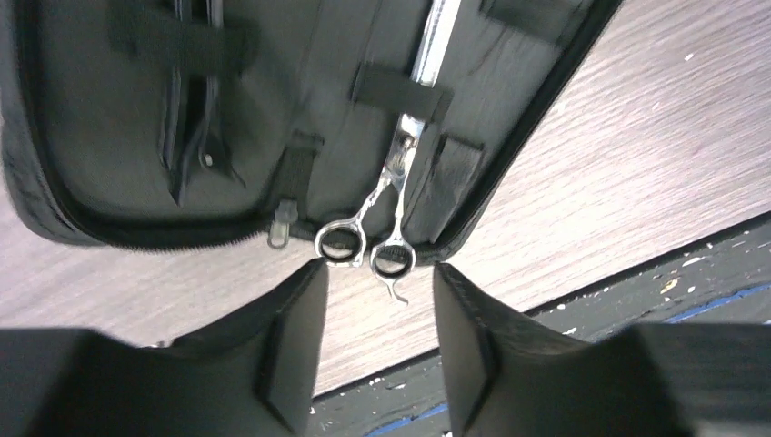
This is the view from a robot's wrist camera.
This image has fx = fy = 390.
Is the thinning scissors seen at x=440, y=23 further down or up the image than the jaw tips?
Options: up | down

up

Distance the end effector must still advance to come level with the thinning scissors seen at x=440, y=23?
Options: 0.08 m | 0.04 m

0.08 m

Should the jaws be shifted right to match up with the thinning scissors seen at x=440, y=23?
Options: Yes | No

Yes

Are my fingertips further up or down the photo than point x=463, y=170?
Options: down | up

down

